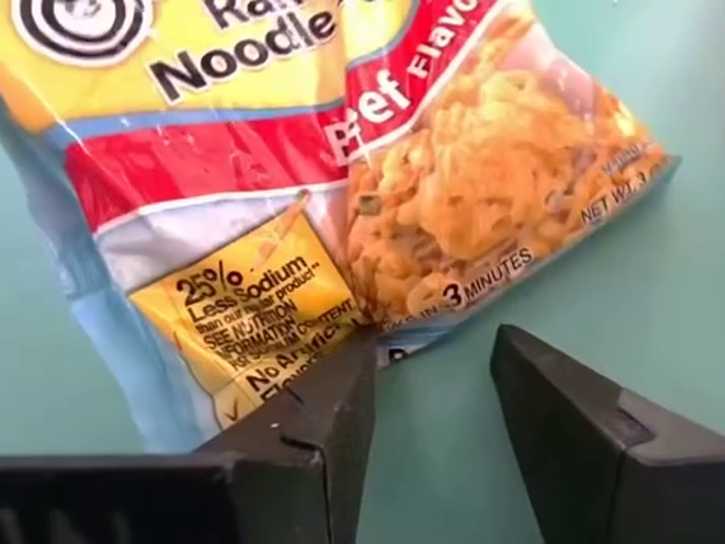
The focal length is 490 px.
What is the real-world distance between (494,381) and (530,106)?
59mm

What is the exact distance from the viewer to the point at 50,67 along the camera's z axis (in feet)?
0.32

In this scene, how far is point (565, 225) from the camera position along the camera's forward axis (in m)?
0.10

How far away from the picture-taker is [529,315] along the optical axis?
0.11m

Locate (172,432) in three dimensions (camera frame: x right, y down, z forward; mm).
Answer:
(-38, 33, 104)

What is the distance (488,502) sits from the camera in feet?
0.31

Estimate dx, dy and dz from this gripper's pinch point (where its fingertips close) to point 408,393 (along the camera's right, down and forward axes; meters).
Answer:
(-0.009, 0.008, 0.001)

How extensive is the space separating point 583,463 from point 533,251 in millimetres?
48

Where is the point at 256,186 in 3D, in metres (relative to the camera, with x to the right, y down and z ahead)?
(-0.021, -0.017, 0.099)

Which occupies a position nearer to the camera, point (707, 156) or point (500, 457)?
point (500, 457)

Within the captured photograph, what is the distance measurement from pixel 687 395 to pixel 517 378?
0.123ft

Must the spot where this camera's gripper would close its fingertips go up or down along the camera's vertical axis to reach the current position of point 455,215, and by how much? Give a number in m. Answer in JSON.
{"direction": "up", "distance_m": 0.030}

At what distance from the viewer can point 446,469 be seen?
9.9 cm

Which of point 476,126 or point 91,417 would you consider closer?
point 476,126

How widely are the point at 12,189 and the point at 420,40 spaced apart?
14.9 cm

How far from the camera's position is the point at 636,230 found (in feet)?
0.38

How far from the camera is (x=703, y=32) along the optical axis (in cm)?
14.5

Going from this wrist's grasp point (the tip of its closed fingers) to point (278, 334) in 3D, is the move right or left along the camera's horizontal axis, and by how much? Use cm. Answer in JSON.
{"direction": "left", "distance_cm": 3.6}

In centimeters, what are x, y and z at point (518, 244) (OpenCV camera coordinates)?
(3.3, -0.6, 10.1)

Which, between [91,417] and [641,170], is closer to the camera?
[641,170]

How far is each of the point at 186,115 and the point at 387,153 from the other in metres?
0.04

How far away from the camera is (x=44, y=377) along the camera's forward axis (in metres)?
0.13

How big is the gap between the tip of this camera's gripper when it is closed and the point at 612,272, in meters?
0.04

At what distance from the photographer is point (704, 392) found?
3.71 inches

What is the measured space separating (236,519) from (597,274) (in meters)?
0.10
